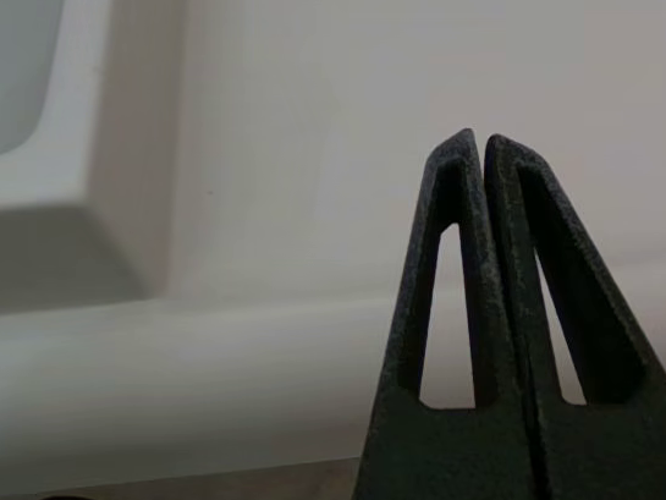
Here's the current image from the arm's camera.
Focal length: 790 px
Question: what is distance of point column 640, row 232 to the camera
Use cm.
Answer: around 23.9 cm

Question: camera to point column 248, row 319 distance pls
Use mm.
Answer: around 235 mm

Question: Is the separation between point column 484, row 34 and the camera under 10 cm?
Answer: nope

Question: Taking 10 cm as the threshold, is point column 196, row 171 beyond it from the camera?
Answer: yep

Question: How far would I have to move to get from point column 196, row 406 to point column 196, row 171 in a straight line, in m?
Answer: around 0.078 m

